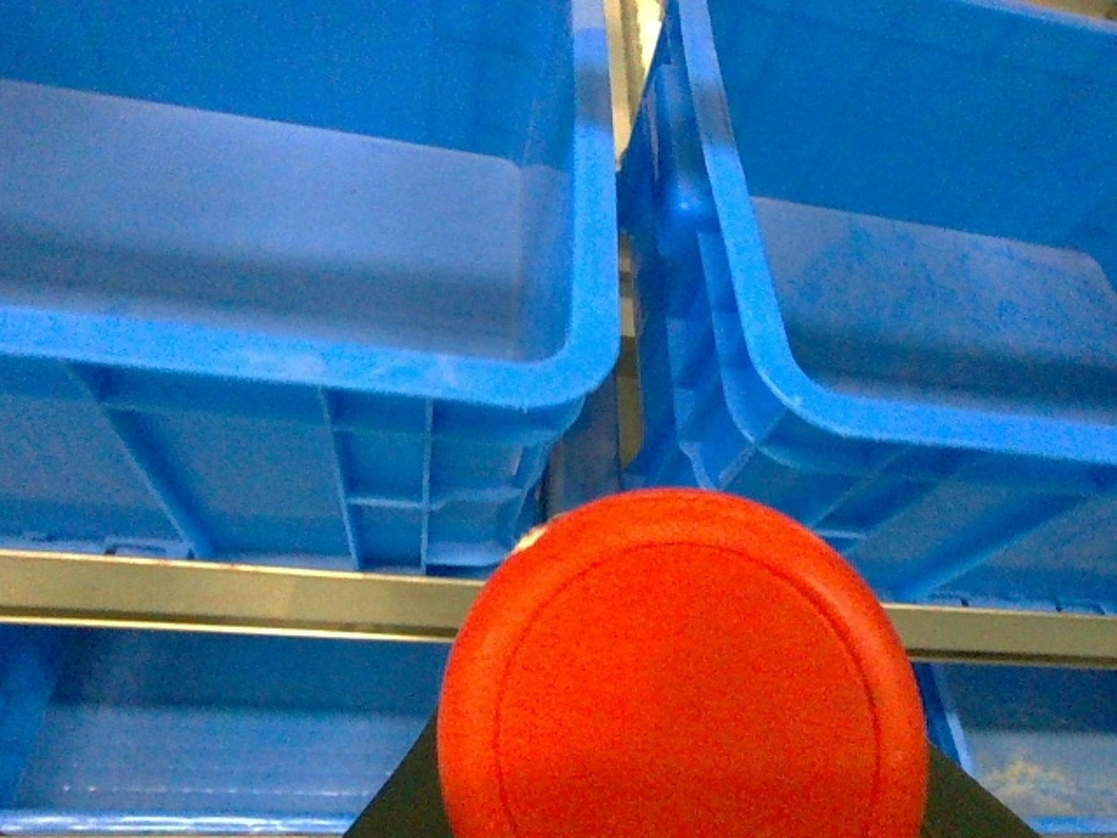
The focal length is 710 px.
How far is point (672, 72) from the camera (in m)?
0.316
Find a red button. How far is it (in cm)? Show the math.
Pixel: (683, 674)
Endpoints: (447, 663), (910, 663)
Apparent size = 910 - 447 = 463 px
Actual size ≈ 4.2 cm
Depth = focal length · actual size / apparent size = 710 · 4.2 / 463 = 6.4 cm
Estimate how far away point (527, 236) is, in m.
0.400
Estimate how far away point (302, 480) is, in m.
0.230
